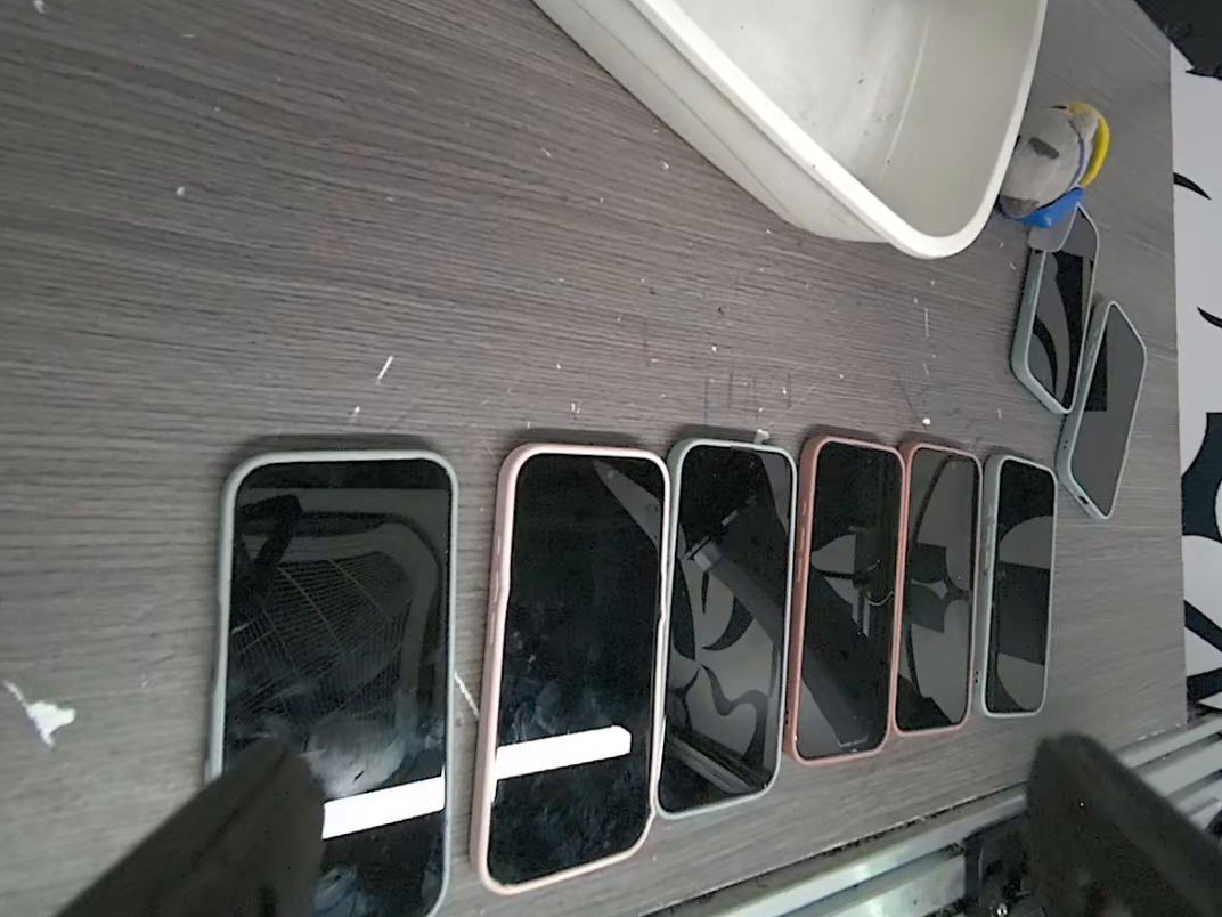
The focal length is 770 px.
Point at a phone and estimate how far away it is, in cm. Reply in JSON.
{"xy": [337, 527], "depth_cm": 25.7}
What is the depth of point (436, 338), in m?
0.28
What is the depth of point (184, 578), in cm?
23.3
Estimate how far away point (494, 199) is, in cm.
30.1
